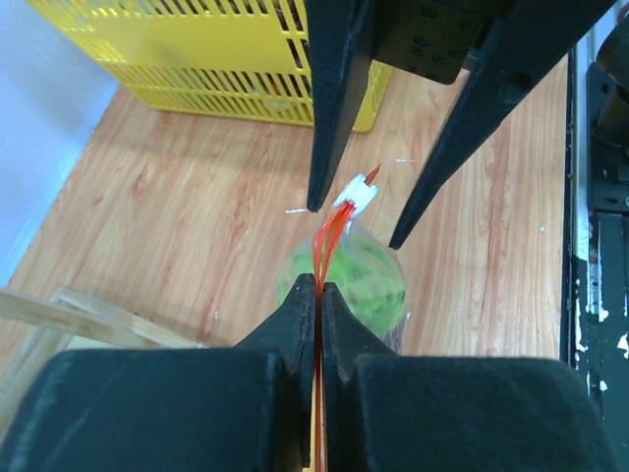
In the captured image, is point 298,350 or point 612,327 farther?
point 612,327

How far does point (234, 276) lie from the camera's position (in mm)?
463

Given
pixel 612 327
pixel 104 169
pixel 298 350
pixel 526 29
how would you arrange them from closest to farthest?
pixel 298 350, pixel 526 29, pixel 612 327, pixel 104 169

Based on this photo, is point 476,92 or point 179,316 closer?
point 476,92

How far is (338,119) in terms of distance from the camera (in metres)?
0.143

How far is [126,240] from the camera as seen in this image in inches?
20.92

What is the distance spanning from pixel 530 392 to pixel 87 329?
39.9cm

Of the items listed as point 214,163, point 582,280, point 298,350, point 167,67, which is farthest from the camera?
point 214,163

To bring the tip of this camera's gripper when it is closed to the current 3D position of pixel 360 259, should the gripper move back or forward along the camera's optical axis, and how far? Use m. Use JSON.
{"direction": "forward", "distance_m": 0.047}

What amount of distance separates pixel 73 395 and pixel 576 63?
0.597m

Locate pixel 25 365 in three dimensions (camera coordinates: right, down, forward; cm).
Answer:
(-33.8, 14.4, 43.4)

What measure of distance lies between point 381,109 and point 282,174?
0.521 feet

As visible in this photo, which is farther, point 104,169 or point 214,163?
point 104,169

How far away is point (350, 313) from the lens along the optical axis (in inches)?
4.23

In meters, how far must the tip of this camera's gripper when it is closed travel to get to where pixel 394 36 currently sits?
0.107

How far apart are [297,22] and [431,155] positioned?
28.3cm

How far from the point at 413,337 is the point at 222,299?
0.222 m

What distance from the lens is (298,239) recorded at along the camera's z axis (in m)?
0.463

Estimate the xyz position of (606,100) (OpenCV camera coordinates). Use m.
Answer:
(0.324, -0.157, 0.430)

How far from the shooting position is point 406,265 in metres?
0.415

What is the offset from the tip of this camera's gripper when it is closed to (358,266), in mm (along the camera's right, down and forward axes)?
(20, -5, 45)

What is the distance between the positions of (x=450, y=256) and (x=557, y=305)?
10.8 centimetres

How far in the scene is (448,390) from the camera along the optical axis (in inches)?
1.28

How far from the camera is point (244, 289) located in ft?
1.483

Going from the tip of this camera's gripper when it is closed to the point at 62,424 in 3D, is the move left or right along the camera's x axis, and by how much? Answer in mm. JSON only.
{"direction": "left", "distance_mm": 20}

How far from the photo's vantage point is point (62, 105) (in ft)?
2.033

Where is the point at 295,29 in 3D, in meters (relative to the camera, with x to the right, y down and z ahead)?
(-0.024, -0.196, 0.358)
